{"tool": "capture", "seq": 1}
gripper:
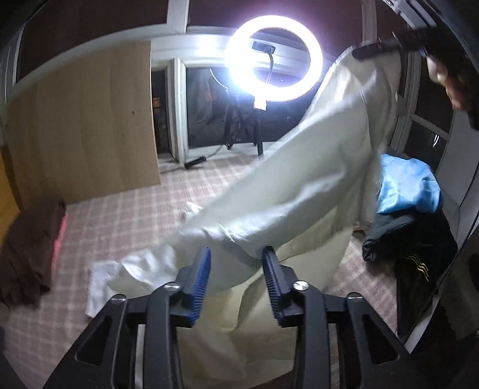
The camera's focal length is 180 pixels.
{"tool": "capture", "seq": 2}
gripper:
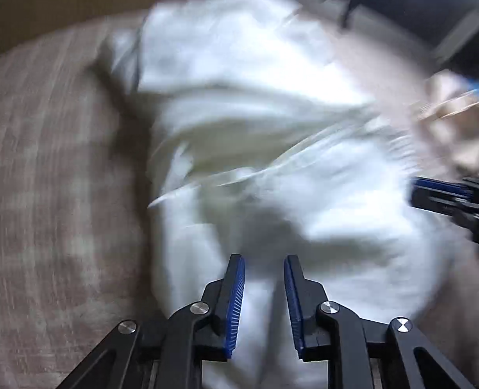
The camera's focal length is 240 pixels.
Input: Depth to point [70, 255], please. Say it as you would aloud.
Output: fifteen centimetres
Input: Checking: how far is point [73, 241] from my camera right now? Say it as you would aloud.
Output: sixteen centimetres
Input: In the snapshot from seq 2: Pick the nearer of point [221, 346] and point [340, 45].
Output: point [221, 346]
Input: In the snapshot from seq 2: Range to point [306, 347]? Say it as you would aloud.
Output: six centimetres
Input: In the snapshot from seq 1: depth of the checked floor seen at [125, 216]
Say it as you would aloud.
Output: thirty-six centimetres
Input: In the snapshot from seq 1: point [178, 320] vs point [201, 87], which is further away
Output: point [201, 87]
